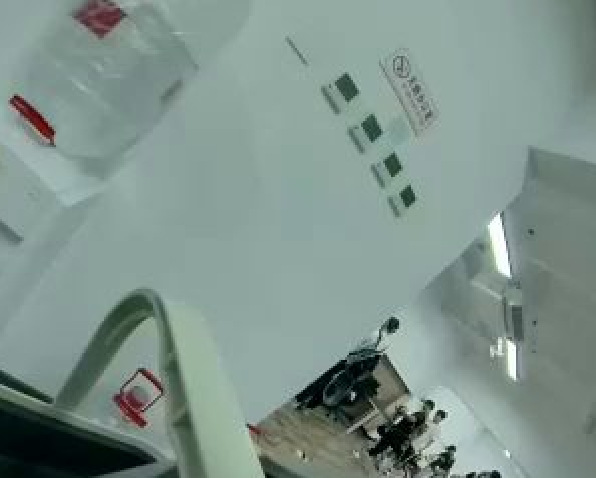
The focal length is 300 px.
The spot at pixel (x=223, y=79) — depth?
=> 676 millimetres.
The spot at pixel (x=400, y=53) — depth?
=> 824 millimetres.
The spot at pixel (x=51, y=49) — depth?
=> 338 millimetres.
